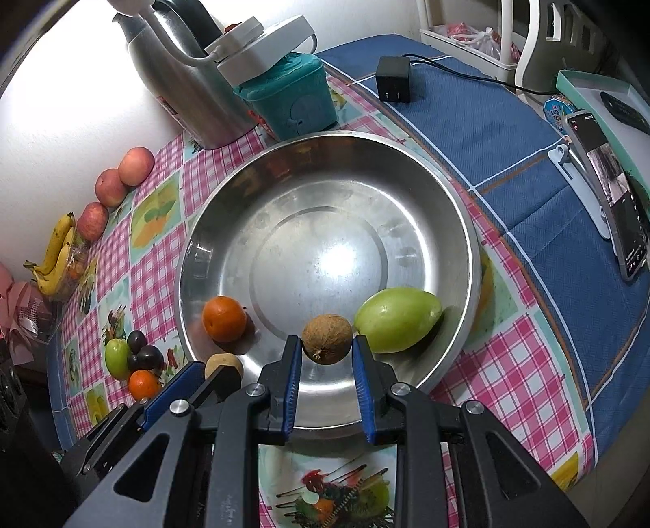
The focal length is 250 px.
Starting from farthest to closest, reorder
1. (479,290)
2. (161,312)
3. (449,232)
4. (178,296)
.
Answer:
(161,312), (178,296), (449,232), (479,290)

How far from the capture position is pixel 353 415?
0.130 m

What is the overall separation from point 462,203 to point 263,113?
189 mm

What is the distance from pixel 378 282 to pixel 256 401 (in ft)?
0.412

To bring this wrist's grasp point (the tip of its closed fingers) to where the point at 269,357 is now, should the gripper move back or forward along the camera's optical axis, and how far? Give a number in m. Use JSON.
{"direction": "forward", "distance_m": 0.053}

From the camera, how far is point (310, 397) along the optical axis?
0.160 meters

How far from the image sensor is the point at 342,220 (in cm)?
19.7

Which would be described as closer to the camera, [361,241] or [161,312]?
[361,241]

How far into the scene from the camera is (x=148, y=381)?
0.183 metres

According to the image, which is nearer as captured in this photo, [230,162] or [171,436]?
[171,436]

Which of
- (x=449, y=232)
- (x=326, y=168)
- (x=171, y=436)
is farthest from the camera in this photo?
(x=326, y=168)

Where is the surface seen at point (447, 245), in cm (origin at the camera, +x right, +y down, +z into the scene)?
(8.3, -2.3, 15.1)

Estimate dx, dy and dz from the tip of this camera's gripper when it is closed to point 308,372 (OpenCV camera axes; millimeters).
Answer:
(-12, 31, 41)

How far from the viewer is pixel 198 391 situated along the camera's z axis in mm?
103

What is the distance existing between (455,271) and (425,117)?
180 millimetres

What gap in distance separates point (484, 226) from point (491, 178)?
0.054 m

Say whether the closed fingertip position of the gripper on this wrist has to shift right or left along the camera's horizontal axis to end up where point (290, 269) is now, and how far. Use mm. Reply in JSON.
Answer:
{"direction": "left", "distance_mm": 28}

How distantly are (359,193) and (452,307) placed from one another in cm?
11.9

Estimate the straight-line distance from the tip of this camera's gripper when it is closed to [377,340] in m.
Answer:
0.029

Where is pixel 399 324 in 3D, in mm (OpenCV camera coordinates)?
(41, 25, 131)

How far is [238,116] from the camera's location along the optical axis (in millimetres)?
255

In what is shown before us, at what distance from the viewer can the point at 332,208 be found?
203mm

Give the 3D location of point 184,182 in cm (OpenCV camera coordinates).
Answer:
(-19.0, -13.2, 28.2)

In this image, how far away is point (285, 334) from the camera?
18.4cm

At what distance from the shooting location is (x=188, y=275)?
0.640ft

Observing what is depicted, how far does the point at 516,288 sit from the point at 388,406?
0.143 metres

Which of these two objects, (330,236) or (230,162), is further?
(230,162)
